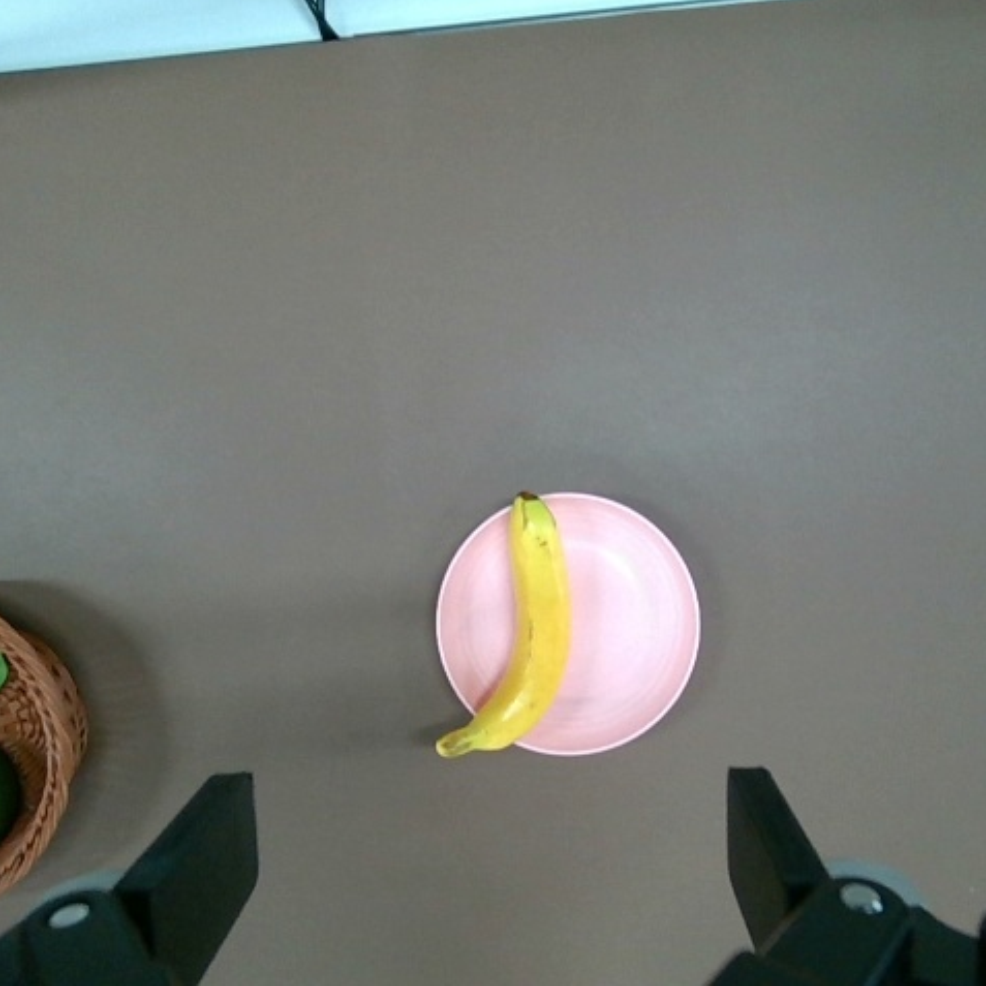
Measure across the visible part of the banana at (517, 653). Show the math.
Real span ≈ 16.8 cm
Opposite edges: (487, 749), (557, 526)
Apparent span = √((557 − 487)² + (749 − 526)²) = 234 px
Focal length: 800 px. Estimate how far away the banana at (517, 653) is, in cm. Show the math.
Distance = focal length × real span / apparent span = 800 × 16.8 / 234 = 57.4 cm
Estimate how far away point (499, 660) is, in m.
0.61
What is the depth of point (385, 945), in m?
0.63
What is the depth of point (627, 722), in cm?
60.1
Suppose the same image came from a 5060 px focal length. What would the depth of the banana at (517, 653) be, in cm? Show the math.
Distance = focal length × real span / apparent span = 5060 × 16.8 / 234 = 363.3 cm
